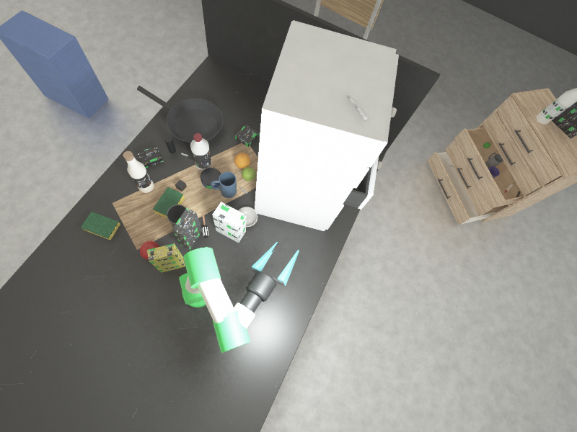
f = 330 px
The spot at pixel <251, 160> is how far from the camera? Seen from the camera, the spot at pixel <251, 160> lies at a depth of 1.43 metres.
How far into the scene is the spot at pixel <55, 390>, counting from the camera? The range from the camera to the spot at pixel <55, 390> is 1.03 metres.
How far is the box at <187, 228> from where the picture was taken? The box at <187, 228> sits 1.11 metres from the camera.
